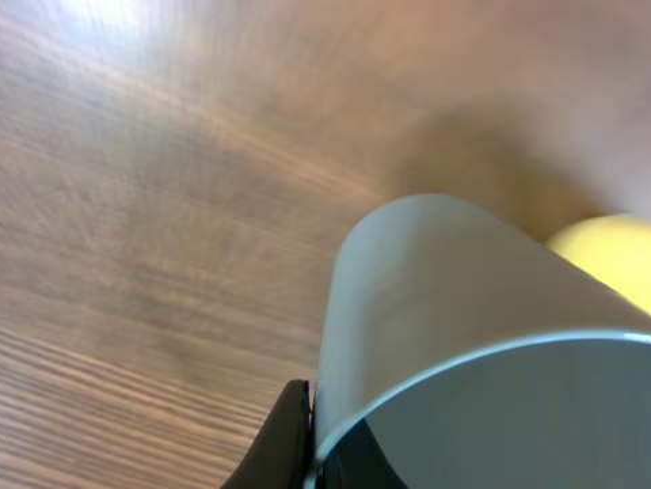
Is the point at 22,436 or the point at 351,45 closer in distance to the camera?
the point at 351,45

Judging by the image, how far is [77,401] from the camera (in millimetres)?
214

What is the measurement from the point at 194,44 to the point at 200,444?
0.194 m

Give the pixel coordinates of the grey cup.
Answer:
(482, 313)

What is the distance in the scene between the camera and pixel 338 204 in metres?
0.187

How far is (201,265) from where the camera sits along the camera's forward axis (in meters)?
0.192

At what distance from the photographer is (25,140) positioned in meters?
0.165

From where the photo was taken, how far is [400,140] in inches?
7.02

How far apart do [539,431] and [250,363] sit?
0.137 meters

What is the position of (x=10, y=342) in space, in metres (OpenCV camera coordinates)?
(-0.144, 0.045, 0.198)

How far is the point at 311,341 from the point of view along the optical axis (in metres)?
0.212

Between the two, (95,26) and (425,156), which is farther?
(425,156)

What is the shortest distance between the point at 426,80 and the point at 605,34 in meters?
0.071

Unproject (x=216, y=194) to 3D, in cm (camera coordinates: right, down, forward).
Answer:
(-4.5, -2.0, 18.0)

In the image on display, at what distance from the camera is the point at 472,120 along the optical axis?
0.583 feet

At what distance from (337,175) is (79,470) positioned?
20.9 centimetres

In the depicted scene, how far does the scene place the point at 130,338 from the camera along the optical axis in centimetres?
20.3

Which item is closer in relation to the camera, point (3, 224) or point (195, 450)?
point (3, 224)
